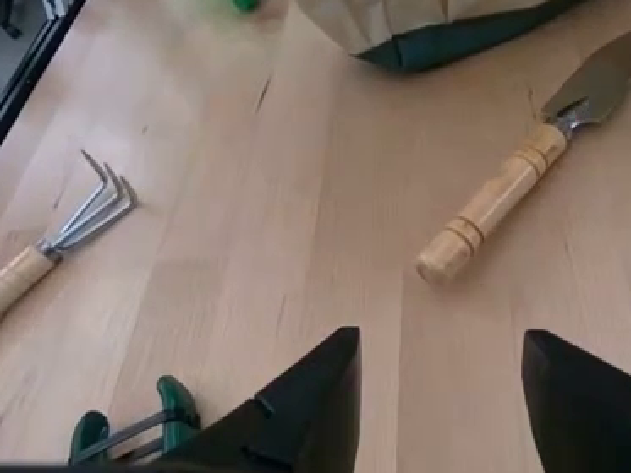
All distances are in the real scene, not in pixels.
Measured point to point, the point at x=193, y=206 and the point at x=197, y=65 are 14.1 centimetres apart.
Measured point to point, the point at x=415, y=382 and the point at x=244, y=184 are 15.9 centimetres apart.
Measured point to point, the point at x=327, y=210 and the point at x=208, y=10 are 25.8 centimetres apart.
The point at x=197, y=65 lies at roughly 41.7 centimetres from the camera.
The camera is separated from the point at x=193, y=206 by 32.6 centimetres.
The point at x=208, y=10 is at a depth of 45.9 centimetres.
